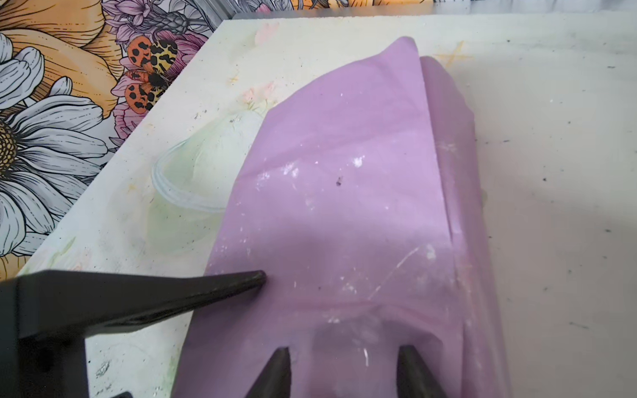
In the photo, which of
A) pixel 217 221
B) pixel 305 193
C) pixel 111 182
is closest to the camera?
pixel 305 193

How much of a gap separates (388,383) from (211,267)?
0.373 ft

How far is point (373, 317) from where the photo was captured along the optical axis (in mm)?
103

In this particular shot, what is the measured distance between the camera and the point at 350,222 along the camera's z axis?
13.1 centimetres

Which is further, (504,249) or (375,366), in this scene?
(504,249)

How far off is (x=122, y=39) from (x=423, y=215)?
2.213 ft

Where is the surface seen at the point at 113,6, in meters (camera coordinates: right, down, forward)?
(-0.362, -0.323, 0.548)

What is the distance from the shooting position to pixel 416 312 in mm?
96

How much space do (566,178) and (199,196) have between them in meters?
0.349

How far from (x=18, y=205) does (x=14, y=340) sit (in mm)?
631

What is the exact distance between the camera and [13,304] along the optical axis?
0.332 ft

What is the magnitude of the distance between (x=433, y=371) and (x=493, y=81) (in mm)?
214

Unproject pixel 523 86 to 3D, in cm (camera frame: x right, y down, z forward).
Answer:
(15.3, -7.8, 19.8)

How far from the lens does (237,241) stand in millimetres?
164

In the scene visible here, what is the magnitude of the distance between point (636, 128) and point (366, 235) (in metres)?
0.175

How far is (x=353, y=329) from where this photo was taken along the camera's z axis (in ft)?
0.343

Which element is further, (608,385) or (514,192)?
(514,192)

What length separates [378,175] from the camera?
0.131m

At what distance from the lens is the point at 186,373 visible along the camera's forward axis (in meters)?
0.135

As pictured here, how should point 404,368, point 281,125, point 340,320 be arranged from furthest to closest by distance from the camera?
point 281,125, point 340,320, point 404,368

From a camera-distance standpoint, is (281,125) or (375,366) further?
(281,125)

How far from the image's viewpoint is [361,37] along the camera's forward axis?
12.99 inches

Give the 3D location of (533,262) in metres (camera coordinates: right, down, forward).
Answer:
(0.121, 0.034, 0.149)
